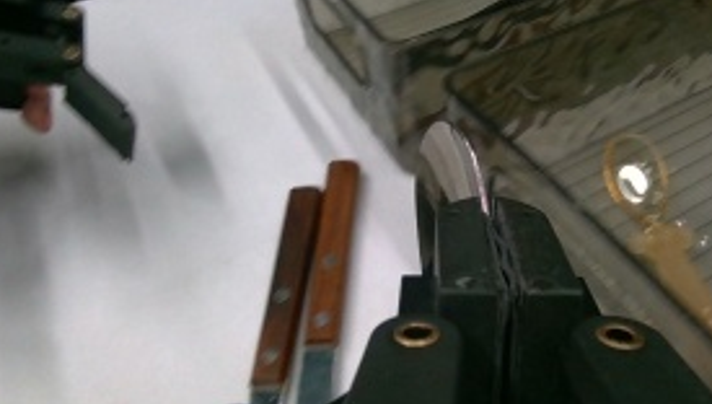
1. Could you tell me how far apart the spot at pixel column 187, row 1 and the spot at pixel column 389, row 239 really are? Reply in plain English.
Straight-line distance, the spot at pixel column 187, row 1 to the spot at pixel column 389, row 239: 28.2 centimetres.
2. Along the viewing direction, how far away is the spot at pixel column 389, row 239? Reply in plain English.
The spot at pixel column 389, row 239 appears at a camera distance of 25.8 centimetres.
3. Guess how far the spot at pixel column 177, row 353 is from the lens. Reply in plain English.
The range from the camera to the spot at pixel column 177, row 353 is 23.6 centimetres.
